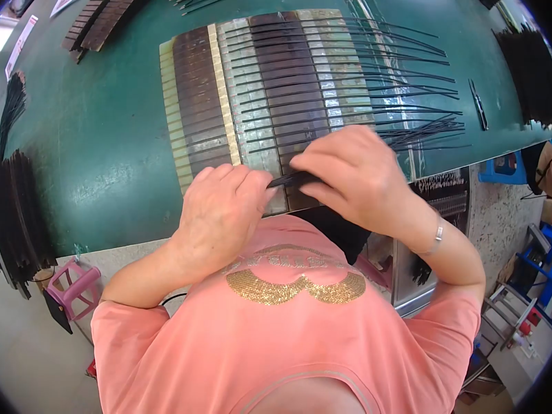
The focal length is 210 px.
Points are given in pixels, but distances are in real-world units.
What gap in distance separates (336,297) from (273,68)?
268mm

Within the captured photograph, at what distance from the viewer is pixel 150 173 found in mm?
251

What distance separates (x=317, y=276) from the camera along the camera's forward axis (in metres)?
0.22

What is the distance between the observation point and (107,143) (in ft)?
0.78

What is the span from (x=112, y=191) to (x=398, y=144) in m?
0.43

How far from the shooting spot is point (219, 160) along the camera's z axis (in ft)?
0.79

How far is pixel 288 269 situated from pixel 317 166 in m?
0.12

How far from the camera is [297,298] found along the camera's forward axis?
0.636 ft

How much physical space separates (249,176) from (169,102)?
6.26 inches

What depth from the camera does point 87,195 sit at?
0.841 feet

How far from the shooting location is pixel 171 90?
8.62 inches

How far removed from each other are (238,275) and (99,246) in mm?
285

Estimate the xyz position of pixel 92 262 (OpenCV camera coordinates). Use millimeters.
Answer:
(-1311, 416, 1059)

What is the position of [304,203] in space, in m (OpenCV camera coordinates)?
(0.037, -0.005, 0.269)

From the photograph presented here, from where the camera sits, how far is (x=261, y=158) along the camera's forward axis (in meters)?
0.25

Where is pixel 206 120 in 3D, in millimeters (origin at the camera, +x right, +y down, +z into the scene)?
(-82, -103, 228)

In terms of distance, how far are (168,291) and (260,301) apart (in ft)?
0.38

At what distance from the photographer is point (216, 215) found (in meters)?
0.17
